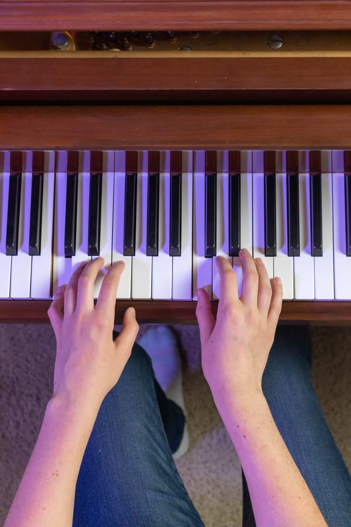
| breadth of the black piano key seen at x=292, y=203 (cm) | 1.2 |
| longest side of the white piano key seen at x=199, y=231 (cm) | 16.9 |
